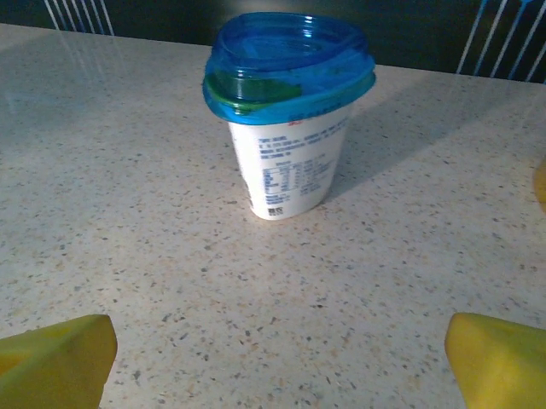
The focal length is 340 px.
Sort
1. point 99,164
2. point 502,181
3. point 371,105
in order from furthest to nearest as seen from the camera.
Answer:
point 371,105 → point 99,164 → point 502,181

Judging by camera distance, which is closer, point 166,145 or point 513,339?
point 513,339

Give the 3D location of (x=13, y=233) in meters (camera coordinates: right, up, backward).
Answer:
(-0.187, -0.018, -0.236)

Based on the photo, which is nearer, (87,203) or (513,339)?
(513,339)

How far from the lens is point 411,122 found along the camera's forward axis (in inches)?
12.76

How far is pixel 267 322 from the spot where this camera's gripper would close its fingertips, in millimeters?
97

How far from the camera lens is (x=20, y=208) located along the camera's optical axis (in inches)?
9.97

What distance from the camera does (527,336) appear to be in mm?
73

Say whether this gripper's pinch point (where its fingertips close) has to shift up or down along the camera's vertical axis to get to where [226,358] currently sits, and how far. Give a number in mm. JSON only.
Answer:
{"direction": "down", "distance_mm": 43}

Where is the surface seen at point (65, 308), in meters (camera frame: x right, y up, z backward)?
(-0.123, -0.059, -0.194)

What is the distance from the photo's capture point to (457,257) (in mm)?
212

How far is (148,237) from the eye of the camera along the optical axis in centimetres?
23.1

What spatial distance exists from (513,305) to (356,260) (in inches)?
3.56

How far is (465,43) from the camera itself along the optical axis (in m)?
0.37

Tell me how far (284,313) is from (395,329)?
61 mm

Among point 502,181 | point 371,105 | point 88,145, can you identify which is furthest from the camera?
point 371,105

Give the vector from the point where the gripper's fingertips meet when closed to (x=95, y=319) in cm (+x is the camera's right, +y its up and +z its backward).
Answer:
(-4.8, 0.5, 0.7)

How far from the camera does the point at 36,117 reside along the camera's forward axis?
0.35 meters

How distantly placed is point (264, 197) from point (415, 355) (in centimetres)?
12.4

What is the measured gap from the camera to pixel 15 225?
0.24 metres

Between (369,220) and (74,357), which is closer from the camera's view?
(74,357)

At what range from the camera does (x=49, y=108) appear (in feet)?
1.18

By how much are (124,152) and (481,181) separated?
302 millimetres

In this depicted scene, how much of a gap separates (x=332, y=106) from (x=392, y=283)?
0.11m

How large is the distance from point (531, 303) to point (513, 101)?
252mm

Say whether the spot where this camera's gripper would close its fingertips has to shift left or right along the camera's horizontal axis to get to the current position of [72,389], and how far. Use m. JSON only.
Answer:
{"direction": "left", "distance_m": 0.048}

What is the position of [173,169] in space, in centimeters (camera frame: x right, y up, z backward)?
(-8.5, 3.3, -28.2)
